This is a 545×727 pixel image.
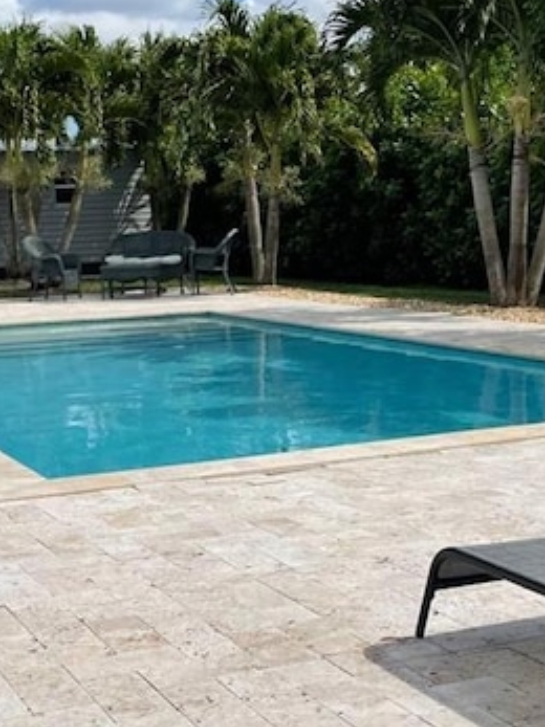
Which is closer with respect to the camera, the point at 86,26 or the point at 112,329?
the point at 112,329

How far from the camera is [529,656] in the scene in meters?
4.14

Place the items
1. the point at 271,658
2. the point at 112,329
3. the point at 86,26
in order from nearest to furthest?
1. the point at 271,658
2. the point at 112,329
3. the point at 86,26

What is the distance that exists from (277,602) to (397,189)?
17.4 metres

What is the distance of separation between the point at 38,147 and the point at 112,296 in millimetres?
3324

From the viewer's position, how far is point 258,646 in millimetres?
4278

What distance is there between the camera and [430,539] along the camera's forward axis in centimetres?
565

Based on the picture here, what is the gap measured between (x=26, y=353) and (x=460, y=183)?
24.5 ft

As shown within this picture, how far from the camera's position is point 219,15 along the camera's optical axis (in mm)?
21610

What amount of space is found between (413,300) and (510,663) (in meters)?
15.0

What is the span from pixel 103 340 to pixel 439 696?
13549 millimetres

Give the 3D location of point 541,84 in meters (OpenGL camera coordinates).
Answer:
(3.24, 3.33, -15.75)

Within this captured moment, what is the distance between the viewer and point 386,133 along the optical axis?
850 inches

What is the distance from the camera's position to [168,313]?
1871 cm

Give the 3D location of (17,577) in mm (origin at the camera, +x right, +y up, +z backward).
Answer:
(-1028, -865, -5185)

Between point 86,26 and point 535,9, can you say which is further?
point 86,26

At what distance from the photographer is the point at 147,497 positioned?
6.63 metres

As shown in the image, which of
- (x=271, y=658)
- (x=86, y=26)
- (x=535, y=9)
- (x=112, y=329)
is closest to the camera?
(x=271, y=658)

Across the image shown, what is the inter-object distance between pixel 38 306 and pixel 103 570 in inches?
601

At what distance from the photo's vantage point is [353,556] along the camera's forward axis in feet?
17.7

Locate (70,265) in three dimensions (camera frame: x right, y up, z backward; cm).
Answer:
(-338, 163, -2183)

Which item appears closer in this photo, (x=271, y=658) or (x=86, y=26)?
(x=271, y=658)

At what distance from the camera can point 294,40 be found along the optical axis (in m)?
21.2
